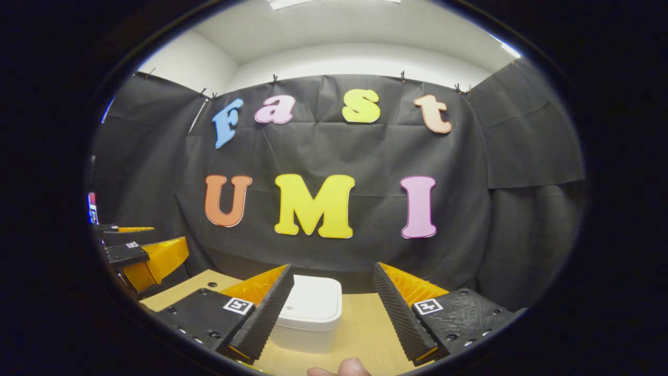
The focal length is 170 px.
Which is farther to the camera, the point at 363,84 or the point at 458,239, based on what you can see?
the point at 363,84

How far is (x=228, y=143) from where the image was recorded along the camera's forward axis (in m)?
0.769

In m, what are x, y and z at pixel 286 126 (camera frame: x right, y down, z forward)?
(-0.248, -0.391, 0.758)

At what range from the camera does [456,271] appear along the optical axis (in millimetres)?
581

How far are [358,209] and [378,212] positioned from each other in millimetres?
85

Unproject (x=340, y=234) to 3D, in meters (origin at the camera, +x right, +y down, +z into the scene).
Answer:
(0.018, 0.192, 0.673)

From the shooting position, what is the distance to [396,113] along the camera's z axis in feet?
2.330

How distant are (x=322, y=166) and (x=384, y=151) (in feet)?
0.948

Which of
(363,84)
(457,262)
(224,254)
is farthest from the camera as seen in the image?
(363,84)

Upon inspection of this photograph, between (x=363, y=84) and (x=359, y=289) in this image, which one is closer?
(x=359, y=289)

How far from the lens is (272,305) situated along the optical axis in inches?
3.28

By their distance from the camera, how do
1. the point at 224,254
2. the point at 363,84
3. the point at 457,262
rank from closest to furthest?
1. the point at 457,262
2. the point at 224,254
3. the point at 363,84

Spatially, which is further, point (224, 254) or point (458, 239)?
point (224, 254)

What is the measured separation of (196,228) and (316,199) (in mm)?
758

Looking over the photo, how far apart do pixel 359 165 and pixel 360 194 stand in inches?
5.51

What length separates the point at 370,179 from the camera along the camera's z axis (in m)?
0.692

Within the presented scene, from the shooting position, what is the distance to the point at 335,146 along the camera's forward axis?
0.735 m

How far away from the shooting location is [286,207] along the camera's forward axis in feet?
2.296

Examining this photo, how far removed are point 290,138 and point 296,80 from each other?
50.4 cm

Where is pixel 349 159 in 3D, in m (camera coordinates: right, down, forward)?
(0.061, -0.172, 0.719)

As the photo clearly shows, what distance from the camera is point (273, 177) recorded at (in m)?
0.723

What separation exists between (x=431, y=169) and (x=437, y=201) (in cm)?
15.7

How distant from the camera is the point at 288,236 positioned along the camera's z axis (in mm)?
688
